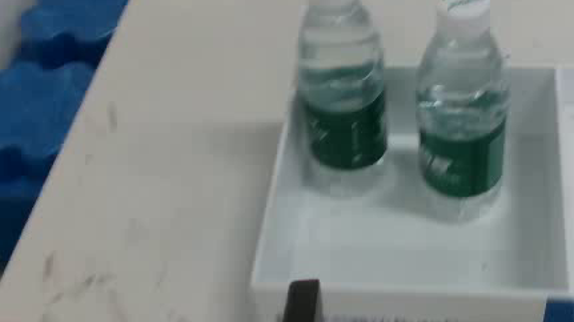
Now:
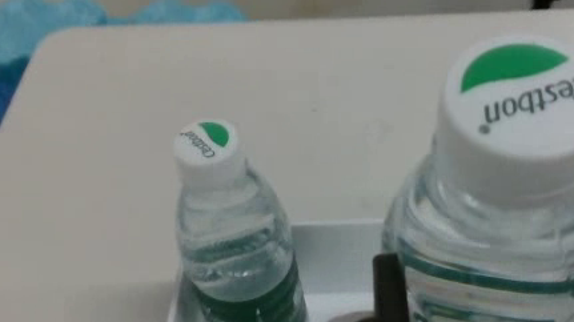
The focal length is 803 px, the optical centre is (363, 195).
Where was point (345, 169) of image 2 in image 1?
[420, 43]
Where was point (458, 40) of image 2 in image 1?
out of view
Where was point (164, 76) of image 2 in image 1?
out of view
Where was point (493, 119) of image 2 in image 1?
out of view
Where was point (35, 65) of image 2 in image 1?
out of view
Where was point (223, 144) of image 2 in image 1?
out of view
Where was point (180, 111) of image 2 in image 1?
out of view
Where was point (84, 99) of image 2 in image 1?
out of view
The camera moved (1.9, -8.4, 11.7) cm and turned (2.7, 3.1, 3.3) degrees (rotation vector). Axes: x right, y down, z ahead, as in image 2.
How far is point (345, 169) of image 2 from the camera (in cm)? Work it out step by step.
In image 1: (420, 43)
Lens distortion: small
With the camera's turn undone = (420, 43) rotated by (-2.7, -3.1, -3.3) degrees = (369, 80)
Disparity in y = 80 - 169 = -89 px
Pixels from centre = 80 - 195 = -115 px
Depth = (focal length * move down - pixels from centre * move ahead) / disparity = (803 * (-8.4) - (-115) * 11.7) / (-89) = (-6745.2 - (-1345.5)) / (-89) = -5399.7 / (-89) = 60.7 cm
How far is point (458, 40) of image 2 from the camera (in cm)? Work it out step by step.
In image 1: out of view, so can't triangulate
Depth: about 70.5 cm
